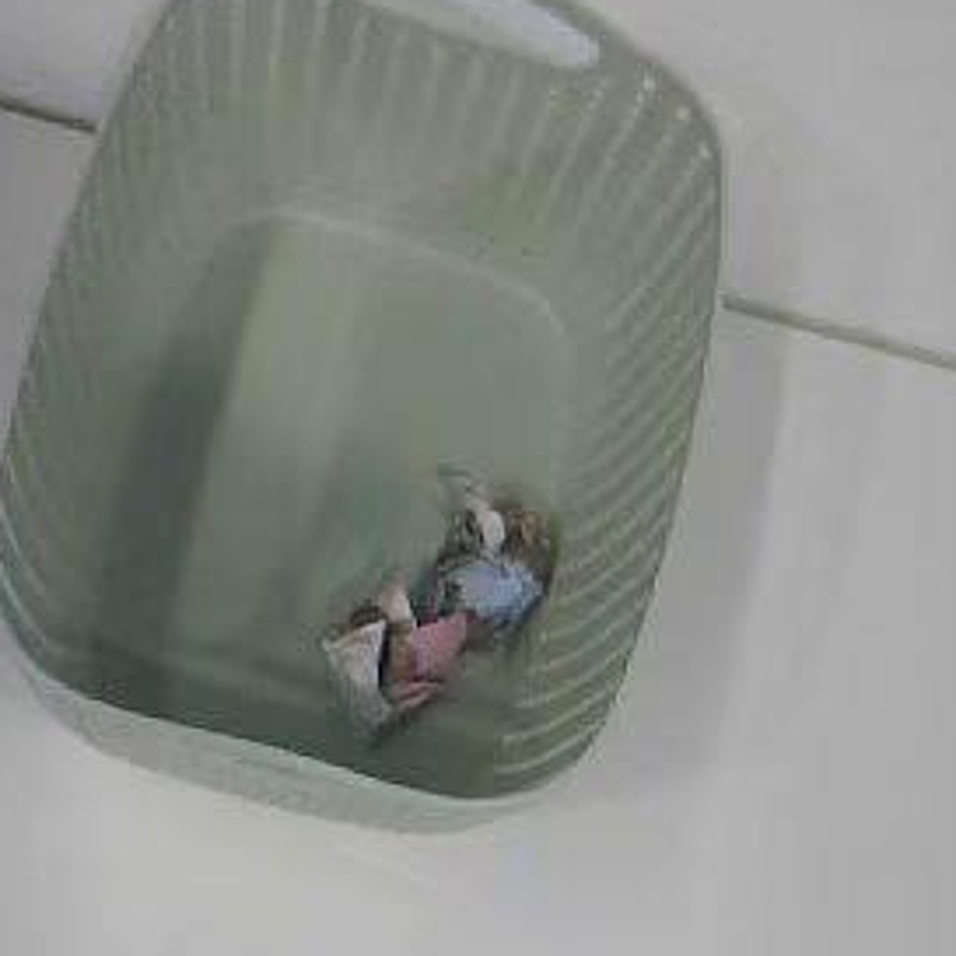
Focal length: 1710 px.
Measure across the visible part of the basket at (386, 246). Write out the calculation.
Physical span ≈ 15.9 cm
Edge pixels: (47, 298), (686, 458)
Span in the image = √((686 - 47)² + (458 - 298)²) = 659 px
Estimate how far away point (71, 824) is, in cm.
45.5
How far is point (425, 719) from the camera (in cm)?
47.5
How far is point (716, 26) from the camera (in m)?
0.56
